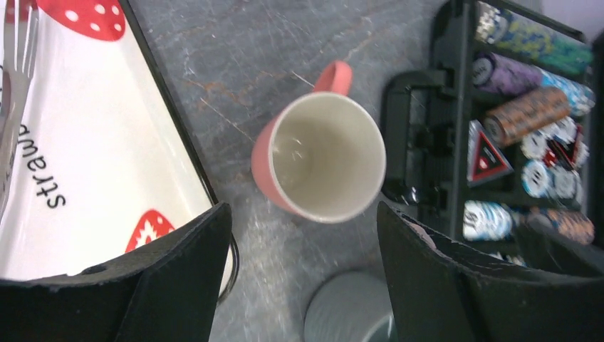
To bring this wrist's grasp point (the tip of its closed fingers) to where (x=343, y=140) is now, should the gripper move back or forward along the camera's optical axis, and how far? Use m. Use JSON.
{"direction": "forward", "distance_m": 0.089}

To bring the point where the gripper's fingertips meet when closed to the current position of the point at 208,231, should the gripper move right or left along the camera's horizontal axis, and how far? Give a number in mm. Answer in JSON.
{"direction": "left", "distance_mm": 34}

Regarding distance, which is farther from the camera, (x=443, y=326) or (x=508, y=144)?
(x=508, y=144)

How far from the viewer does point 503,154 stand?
333 millimetres

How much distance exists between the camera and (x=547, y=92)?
29.9 centimetres

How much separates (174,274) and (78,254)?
201 millimetres

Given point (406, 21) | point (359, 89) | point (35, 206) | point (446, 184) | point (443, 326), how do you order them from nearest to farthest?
1. point (443, 326)
2. point (35, 206)
3. point (446, 184)
4. point (359, 89)
5. point (406, 21)

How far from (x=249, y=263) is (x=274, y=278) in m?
0.028

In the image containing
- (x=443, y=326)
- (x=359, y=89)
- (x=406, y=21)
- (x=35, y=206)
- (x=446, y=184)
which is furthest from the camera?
(x=406, y=21)

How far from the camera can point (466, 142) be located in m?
0.306

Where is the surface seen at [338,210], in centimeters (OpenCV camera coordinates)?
(2.1, 2.6, 20.5)

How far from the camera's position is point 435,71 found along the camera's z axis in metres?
0.309

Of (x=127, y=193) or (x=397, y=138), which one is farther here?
(x=397, y=138)

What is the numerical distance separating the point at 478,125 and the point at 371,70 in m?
0.125

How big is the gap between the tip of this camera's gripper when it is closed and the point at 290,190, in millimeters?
138

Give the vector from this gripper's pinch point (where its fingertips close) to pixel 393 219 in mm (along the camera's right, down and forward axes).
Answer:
(35, 0, -31)

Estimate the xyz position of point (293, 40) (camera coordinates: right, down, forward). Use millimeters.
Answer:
(-13, -127, 297)

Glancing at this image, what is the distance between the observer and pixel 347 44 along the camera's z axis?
12.54 inches

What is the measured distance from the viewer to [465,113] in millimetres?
306

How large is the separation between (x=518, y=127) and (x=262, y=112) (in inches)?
9.78

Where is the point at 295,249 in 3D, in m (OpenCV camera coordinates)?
(-0.011, 0.073, 0.293)

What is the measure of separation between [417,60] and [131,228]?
33.4 cm

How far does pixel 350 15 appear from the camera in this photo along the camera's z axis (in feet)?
1.051

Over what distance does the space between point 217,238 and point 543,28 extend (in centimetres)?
40.0

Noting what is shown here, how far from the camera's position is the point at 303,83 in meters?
0.299

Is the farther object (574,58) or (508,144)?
(574,58)

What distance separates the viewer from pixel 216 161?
26.9 cm
